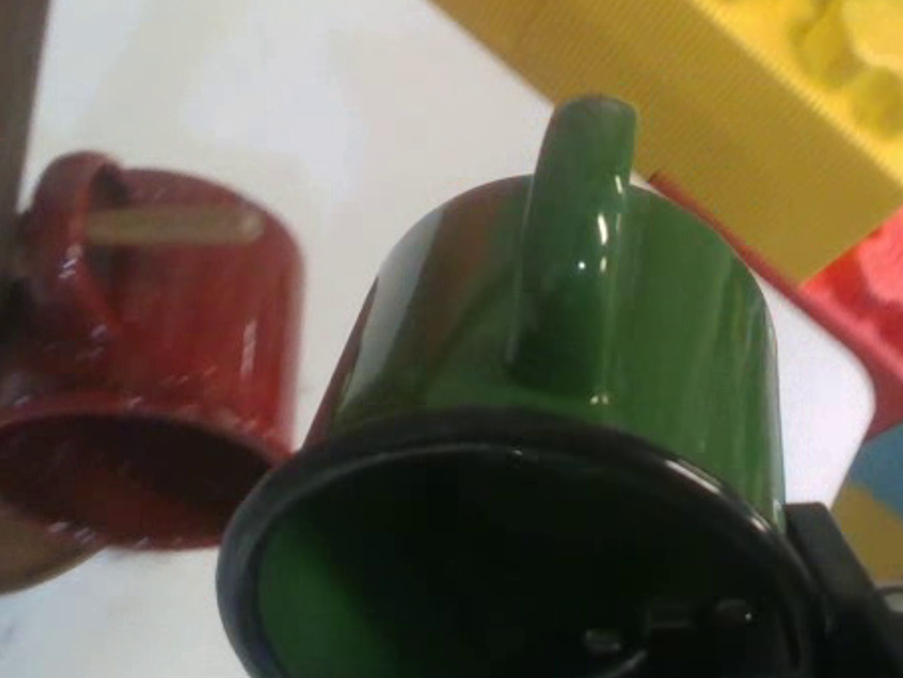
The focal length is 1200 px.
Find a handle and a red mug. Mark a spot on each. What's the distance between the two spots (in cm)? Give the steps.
Handle: at (569, 272), depth ≈ 14.3 cm
Red mug: at (144, 383), depth ≈ 32.3 cm
Difference in the image plane ≈ 11.2 cm
Depth difference = 32.3 - 14.3 = 18.0 cm
Distance = √(difference in the image plane² + depth difference²) = √(11.2² + 18.0²) = 21.2 cm
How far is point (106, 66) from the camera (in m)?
0.510
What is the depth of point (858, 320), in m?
0.992
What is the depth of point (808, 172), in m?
0.899
